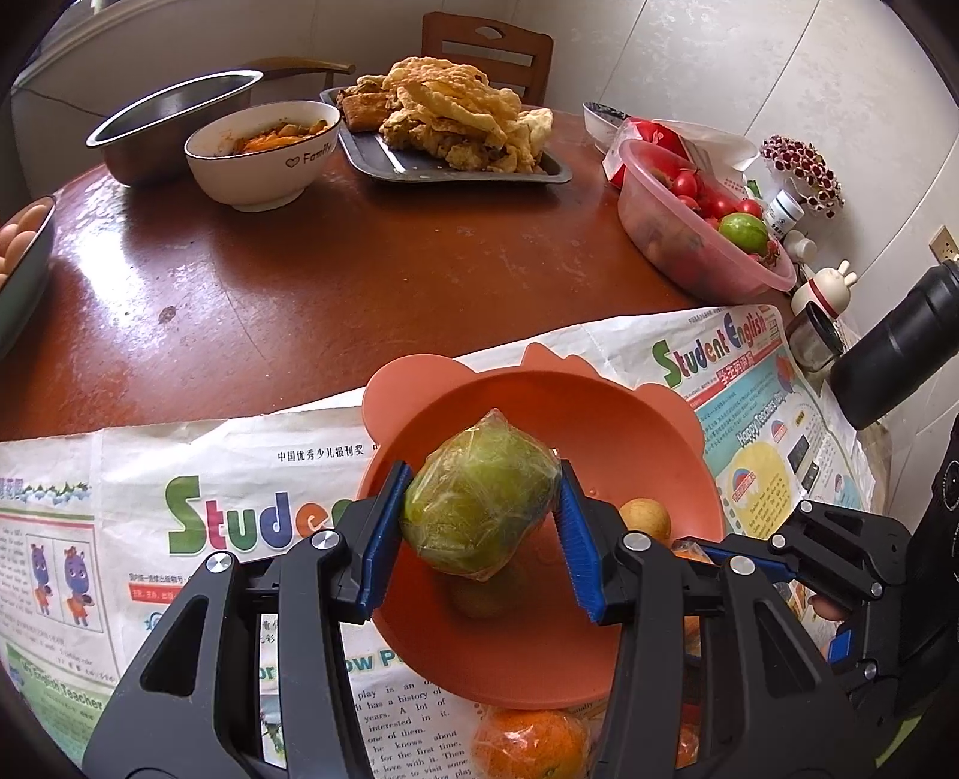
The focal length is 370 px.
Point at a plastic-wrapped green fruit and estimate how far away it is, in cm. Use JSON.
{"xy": [487, 485], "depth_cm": 9.1}
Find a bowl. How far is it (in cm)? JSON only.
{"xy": [261, 180], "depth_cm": 17.0}
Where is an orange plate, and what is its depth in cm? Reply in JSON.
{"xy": [630, 444], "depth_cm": 16.5}
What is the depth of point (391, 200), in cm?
24.1
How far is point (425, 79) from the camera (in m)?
0.230
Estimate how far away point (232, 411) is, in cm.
13.7
